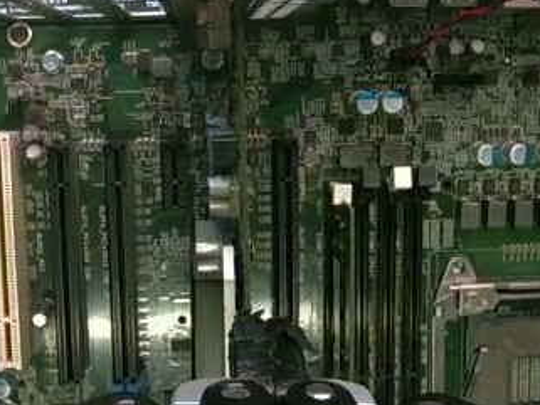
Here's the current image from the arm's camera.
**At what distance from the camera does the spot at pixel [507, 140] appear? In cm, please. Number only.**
25.6

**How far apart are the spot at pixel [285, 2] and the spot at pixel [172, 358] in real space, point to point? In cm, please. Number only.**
14.8

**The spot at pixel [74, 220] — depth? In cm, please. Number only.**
24.4

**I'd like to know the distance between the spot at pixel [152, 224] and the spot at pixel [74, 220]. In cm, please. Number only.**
2.9

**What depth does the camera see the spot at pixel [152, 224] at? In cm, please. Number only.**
24.8

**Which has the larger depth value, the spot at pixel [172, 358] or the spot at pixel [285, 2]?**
spot at pixel [172, 358]

